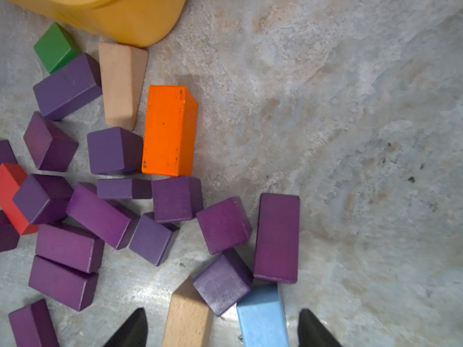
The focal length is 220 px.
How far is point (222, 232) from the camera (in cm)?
15.9
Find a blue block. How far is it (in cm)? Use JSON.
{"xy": [261, 322], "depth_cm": 15.6}
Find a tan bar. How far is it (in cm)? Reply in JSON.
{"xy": [186, 335], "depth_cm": 16.6}
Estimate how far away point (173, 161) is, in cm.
16.4
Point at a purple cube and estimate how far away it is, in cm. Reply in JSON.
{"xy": [222, 282], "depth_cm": 16.0}
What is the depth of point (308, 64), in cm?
17.3
